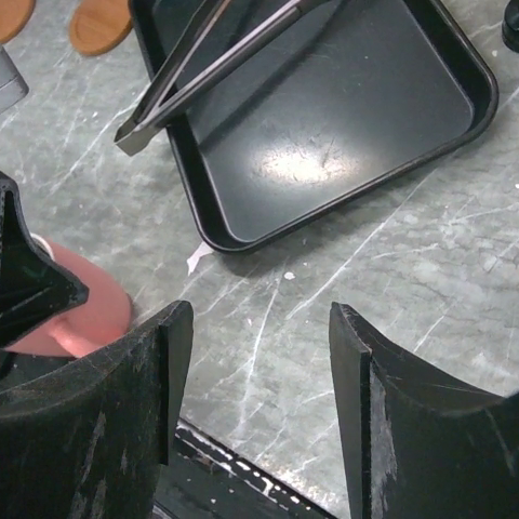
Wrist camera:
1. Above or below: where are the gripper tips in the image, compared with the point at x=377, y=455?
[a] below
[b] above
[b] above
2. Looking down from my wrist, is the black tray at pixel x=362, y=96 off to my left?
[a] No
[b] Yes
[a] No
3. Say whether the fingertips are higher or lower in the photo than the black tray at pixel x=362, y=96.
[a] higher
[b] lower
[b] lower
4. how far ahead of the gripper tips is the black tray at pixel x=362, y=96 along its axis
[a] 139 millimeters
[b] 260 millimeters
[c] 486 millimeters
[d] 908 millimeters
[b] 260 millimeters
